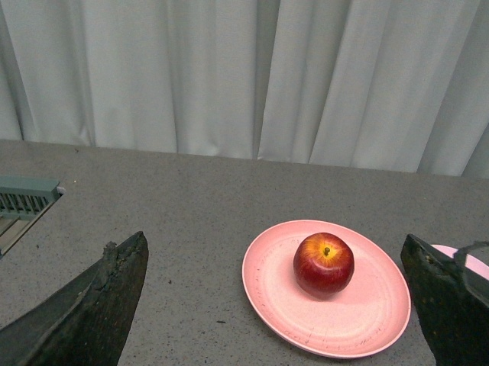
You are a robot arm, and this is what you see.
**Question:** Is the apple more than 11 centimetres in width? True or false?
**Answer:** false

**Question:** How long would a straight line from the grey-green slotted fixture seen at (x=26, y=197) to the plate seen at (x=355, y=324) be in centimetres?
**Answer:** 65.0 centimetres

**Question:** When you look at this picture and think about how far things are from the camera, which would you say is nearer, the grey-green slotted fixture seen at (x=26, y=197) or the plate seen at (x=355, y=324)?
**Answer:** the plate

